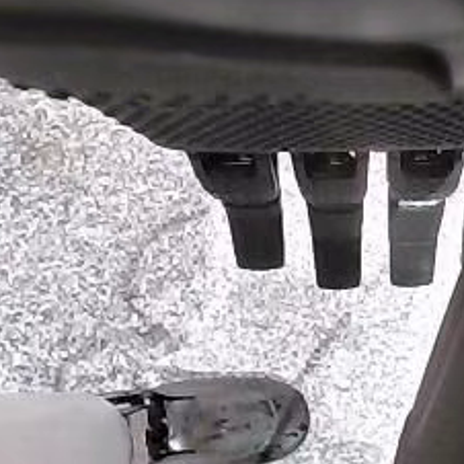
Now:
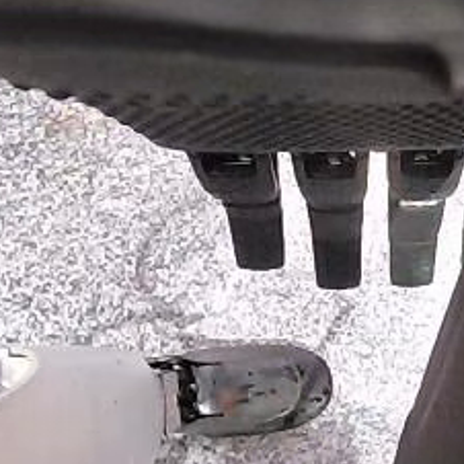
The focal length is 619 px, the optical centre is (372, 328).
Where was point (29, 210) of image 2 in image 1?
[2, 237]
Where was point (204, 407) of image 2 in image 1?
[175, 443]
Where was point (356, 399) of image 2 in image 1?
[334, 433]
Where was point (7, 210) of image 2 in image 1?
out of view
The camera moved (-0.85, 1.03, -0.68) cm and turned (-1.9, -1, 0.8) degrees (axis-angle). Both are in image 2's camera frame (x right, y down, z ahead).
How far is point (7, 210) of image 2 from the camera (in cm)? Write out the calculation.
Match in image 1: out of view, so can't triangulate
Depth ≈ 46.6 cm
